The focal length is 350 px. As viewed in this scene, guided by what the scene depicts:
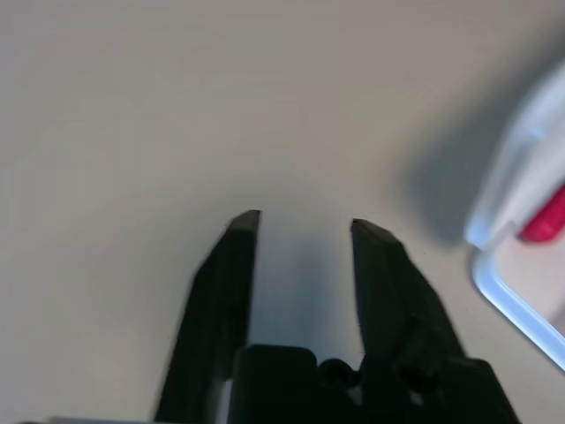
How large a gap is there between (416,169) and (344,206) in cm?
4.4

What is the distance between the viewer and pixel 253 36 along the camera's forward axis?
0.227 meters

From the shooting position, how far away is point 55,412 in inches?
5.99

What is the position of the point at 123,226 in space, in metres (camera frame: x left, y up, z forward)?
(0.084, -0.007, 0.185)

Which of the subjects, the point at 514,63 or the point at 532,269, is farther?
the point at 514,63

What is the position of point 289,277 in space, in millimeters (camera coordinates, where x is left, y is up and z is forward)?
(-4, -31, 169)

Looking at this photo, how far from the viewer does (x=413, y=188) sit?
0.181m

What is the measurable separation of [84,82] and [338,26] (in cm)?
16.8

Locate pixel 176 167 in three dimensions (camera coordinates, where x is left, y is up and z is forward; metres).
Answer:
(0.059, 0.025, 0.196)

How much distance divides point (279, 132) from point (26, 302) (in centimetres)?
15.7

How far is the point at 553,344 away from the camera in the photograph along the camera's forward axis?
0.150 meters

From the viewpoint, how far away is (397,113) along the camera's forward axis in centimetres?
19.8

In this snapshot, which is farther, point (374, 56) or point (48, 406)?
point (374, 56)

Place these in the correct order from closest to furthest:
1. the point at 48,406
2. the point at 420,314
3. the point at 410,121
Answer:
the point at 420,314 < the point at 48,406 < the point at 410,121

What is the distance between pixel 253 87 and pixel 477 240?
14.8cm

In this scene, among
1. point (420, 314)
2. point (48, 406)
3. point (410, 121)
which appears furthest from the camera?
point (410, 121)

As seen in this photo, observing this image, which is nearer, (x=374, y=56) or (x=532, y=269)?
(x=532, y=269)

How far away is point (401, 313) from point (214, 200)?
0.407 ft

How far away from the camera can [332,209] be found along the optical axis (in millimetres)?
179

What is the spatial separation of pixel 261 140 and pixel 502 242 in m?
0.132

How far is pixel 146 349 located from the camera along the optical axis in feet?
0.528

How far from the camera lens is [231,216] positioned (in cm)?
18.2

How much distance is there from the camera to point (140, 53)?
230 millimetres
